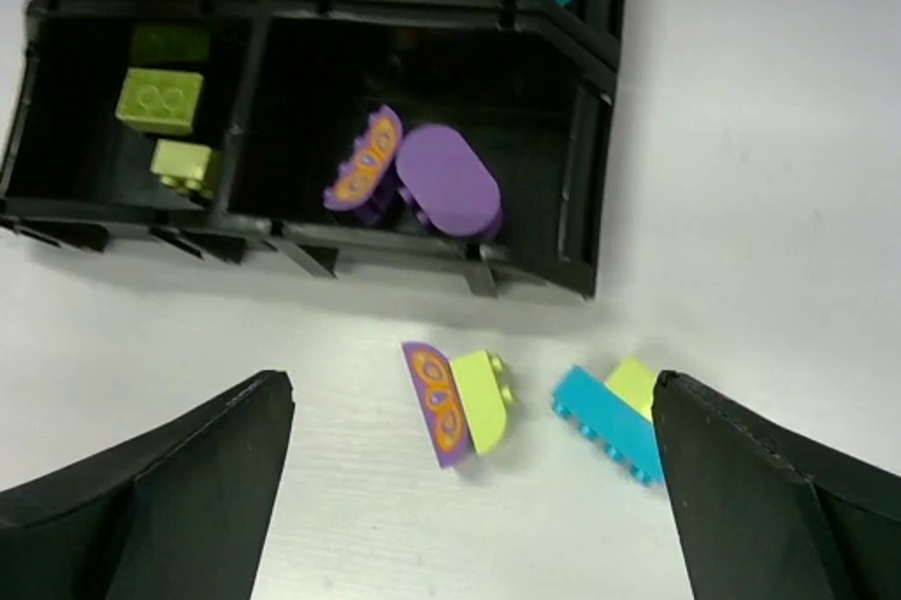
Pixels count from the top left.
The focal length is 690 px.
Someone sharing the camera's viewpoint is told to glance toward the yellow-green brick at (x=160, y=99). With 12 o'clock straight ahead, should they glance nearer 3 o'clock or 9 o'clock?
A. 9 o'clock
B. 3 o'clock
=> A.
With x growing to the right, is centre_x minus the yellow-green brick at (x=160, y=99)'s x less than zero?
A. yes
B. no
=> B.
